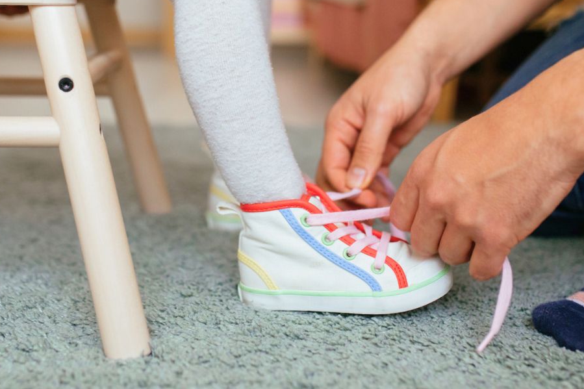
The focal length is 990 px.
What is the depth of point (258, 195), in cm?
74.0
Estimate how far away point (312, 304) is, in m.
0.76
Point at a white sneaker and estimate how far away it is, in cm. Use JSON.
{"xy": [329, 260], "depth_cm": 74.6}
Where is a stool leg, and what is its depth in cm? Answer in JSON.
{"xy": [89, 183], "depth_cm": 69.0}
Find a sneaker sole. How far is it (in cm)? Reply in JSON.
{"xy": [350, 299], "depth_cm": 74.6}
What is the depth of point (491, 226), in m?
0.67
